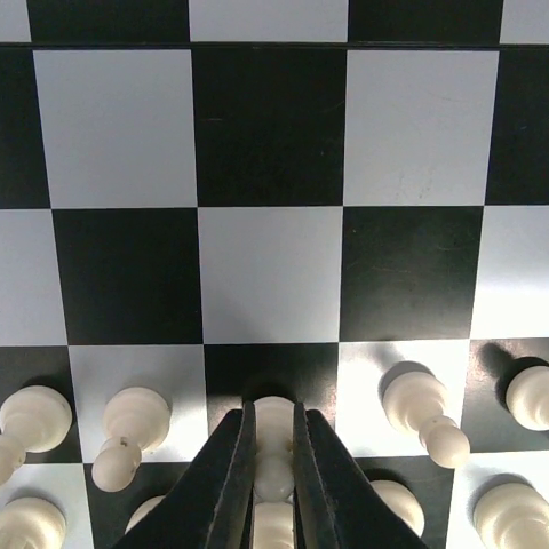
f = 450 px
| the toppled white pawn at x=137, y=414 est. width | 0.012 metres. |
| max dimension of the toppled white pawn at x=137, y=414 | 0.023 metres. |
